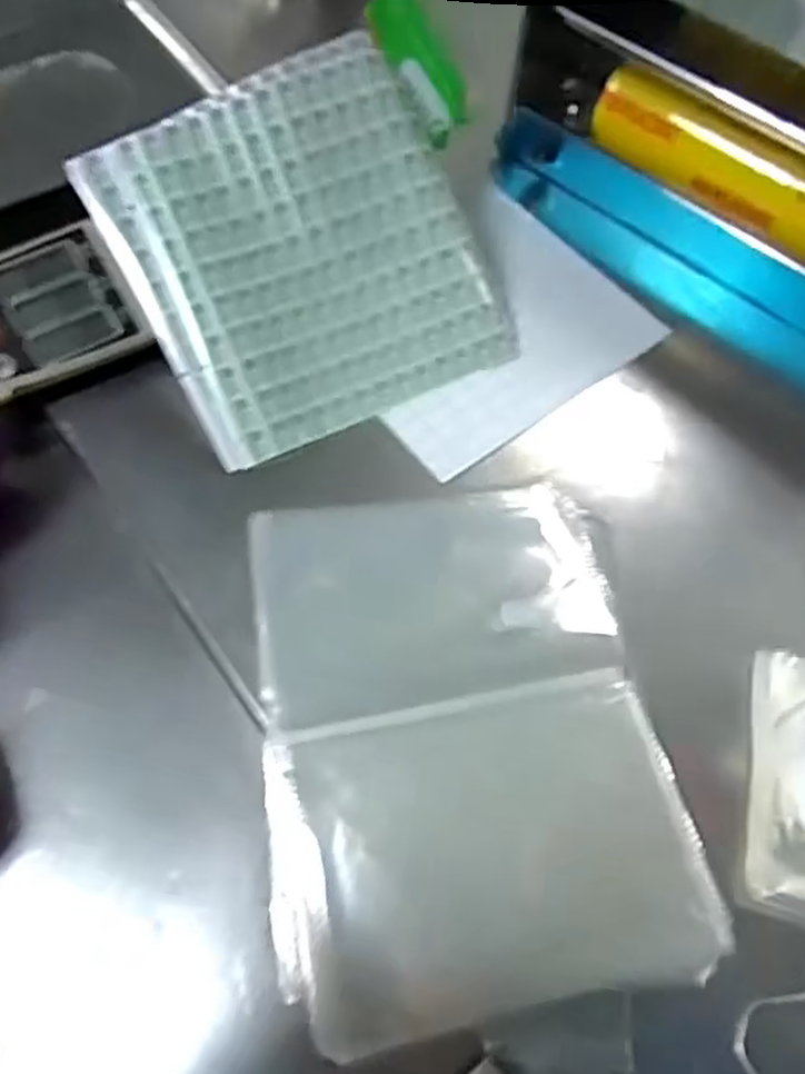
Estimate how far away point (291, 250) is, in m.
0.693
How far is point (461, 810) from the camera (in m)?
0.542
